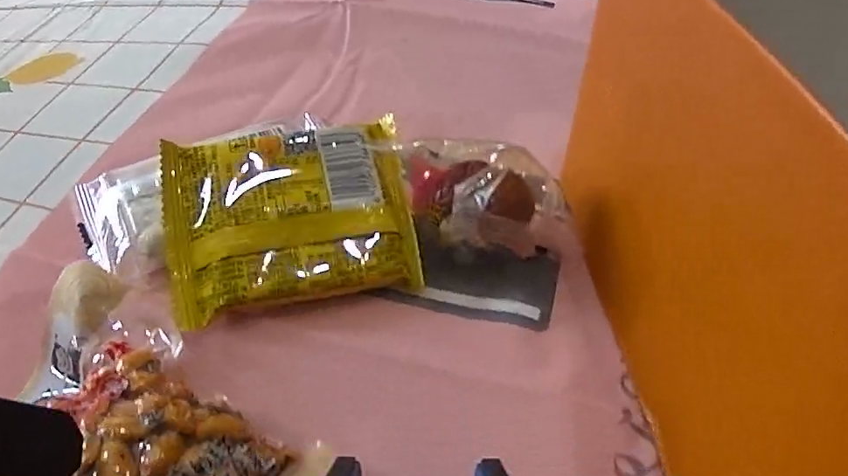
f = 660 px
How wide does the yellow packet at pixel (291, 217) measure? 85 millimeters
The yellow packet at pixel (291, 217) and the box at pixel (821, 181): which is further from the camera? the yellow packet
